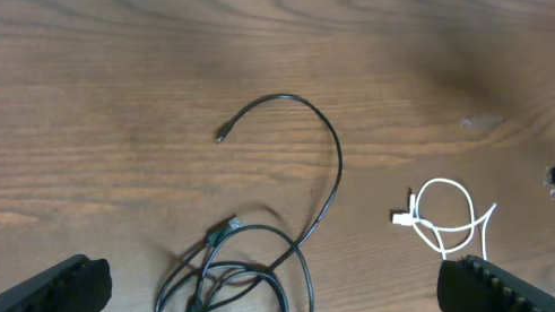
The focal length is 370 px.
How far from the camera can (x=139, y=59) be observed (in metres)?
0.42

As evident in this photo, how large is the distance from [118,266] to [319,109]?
0.966 ft

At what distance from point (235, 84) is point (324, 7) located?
7.23 inches

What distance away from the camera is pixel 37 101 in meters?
0.38

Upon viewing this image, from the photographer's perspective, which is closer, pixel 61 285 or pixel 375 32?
pixel 61 285

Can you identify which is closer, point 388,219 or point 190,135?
point 190,135

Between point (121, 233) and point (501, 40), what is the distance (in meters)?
0.65

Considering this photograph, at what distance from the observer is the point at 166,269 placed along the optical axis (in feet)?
1.25

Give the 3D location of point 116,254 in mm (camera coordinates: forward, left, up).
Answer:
(370, 161, -99)

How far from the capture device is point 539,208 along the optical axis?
21.75 inches

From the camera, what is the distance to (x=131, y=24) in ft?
1.40

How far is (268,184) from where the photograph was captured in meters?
0.43

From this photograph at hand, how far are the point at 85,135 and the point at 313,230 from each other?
27.3 cm

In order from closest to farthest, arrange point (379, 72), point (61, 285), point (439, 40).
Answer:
point (61, 285)
point (379, 72)
point (439, 40)

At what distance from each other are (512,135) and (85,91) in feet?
1.98

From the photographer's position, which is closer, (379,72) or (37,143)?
(37,143)

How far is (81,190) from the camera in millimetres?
373

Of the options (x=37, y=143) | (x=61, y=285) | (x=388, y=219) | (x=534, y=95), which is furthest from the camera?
(x=534, y=95)

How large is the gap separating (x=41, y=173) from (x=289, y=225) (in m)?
0.27

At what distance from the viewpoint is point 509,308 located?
0.236ft

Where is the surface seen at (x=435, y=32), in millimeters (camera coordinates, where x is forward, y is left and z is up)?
(570, -249, 195)

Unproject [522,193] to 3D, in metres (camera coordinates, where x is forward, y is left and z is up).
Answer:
(0.549, -0.368, -0.057)

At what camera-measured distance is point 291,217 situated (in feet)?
1.42
